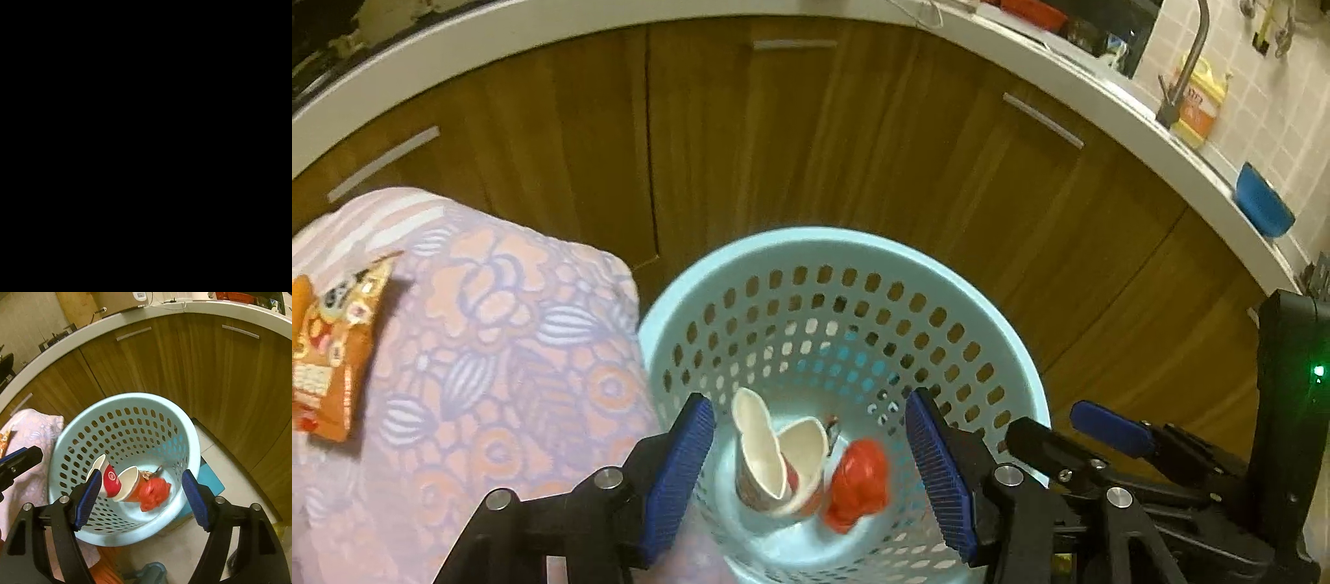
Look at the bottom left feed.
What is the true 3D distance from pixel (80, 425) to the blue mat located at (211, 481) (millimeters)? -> 392 mm
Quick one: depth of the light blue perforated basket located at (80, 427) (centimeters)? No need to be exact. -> 28 cm
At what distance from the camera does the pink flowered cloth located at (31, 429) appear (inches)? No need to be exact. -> 9 in
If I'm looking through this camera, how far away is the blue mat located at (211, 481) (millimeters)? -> 377 mm
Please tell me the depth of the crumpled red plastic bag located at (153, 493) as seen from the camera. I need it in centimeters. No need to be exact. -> 29 cm
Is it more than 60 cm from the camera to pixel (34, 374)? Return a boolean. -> false
